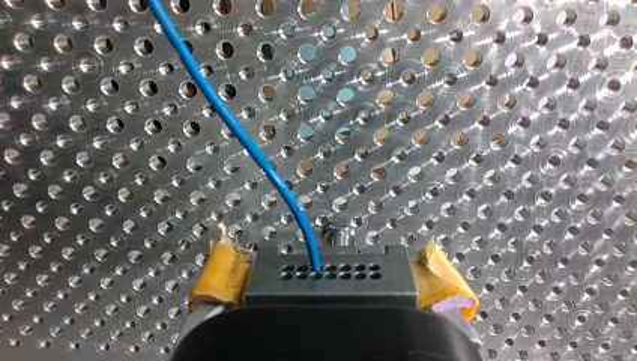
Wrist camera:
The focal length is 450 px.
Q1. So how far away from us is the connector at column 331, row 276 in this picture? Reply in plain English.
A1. The connector at column 331, row 276 sits 104mm from the camera.

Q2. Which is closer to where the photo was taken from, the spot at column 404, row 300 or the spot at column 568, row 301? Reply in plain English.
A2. Out of the spot at column 404, row 300 and the spot at column 568, row 301, closest to the camera is the spot at column 404, row 300.

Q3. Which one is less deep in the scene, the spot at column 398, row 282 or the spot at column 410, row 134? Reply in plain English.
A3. For the spot at column 398, row 282 versus the spot at column 410, row 134, closer to the camera is the spot at column 398, row 282.

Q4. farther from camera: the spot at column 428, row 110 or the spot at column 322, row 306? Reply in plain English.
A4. Out of the spot at column 428, row 110 and the spot at column 322, row 306, the one further from the camera is the spot at column 428, row 110.

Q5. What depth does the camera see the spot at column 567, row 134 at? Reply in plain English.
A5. The z-distance from the camera to the spot at column 567, row 134 is 232mm.

